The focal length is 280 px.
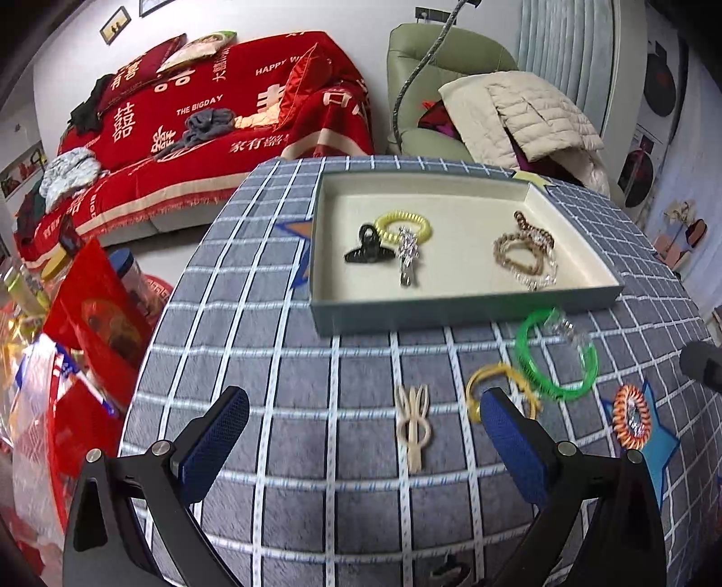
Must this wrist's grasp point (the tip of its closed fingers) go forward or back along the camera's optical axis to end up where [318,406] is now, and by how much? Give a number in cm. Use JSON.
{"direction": "forward", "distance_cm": 2.7}

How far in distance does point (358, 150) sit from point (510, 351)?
85.2 cm

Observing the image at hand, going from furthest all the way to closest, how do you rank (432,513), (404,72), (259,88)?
1. (259,88)
2. (404,72)
3. (432,513)

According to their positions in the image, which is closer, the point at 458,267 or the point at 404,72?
the point at 458,267

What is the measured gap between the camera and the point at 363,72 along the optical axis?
1159mm

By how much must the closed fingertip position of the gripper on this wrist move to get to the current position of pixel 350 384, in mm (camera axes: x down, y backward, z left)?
(12, -38, 8)

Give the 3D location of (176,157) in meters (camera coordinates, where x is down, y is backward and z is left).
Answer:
(-0.631, -0.839, 0.783)

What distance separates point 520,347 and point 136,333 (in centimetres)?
55.0

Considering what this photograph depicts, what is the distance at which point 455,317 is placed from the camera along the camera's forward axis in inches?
7.28

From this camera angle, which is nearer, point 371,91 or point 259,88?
point 259,88

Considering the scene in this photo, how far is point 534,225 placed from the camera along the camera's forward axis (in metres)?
0.30

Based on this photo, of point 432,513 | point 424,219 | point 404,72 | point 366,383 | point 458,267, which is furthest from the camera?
point 404,72

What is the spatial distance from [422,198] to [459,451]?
0.925 feet

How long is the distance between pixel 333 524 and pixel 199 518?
80 mm

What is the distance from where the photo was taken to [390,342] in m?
0.19

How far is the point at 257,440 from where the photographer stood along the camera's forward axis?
0.465 feet

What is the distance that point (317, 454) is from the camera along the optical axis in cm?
13.9

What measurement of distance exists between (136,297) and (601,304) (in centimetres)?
67.7

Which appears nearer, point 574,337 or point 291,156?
point 574,337

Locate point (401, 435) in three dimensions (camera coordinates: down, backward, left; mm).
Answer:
(71, -144, -21)

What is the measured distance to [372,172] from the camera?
305mm

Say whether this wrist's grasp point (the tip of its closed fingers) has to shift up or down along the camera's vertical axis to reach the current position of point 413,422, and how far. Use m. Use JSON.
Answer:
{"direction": "down", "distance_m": 0.030}

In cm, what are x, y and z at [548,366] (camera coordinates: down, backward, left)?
(4.3, -17.1, -13.8)

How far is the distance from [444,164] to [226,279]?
38.2 cm

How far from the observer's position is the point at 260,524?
0.11 m

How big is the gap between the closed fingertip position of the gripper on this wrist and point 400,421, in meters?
0.04

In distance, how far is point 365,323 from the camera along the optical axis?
0.594 feet
